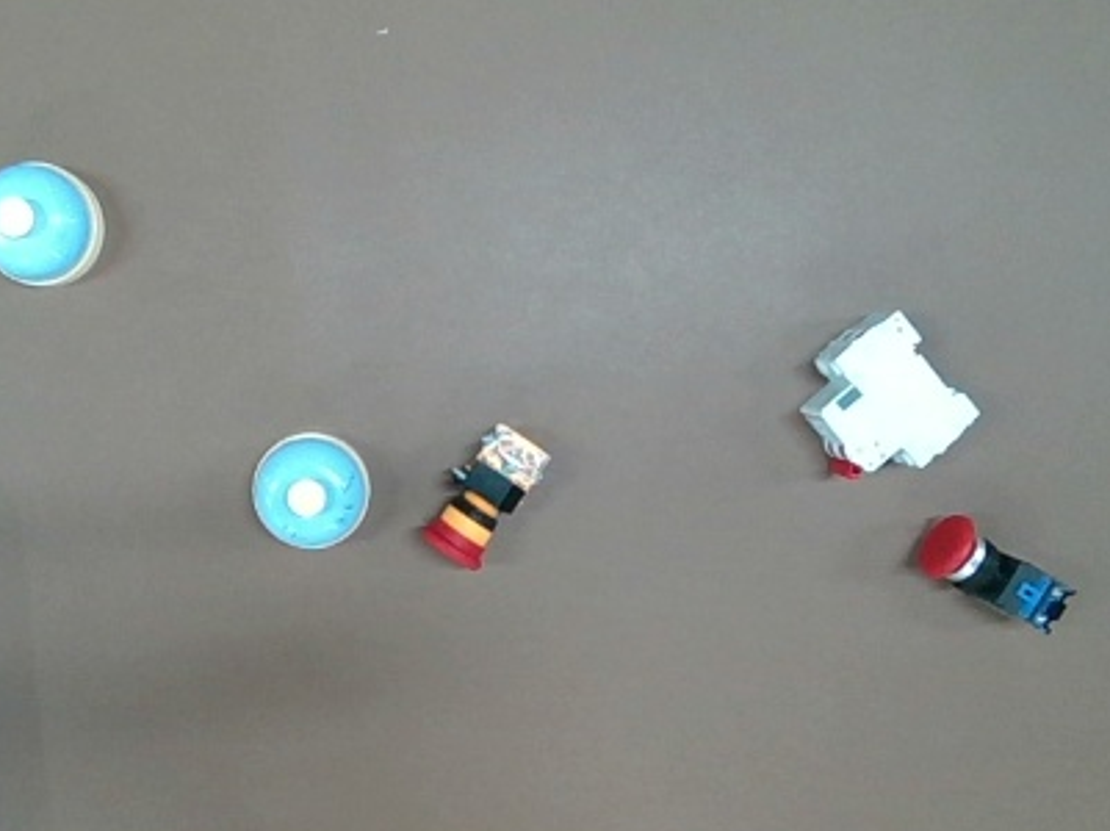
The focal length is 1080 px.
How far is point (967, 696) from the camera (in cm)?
62.8
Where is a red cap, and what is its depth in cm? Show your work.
Location: (953, 535)
Edges: (931, 573), (967, 518)
Size in pixels = √((967 − 931)² + (573 − 518)²) = 66 px
Physical size ≈ 3.6 cm
Depth = focal length × physical size / size in pixels = 1080 × 3.6 / 66 = 58.9 cm
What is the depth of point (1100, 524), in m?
0.614
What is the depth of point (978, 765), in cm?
63.4
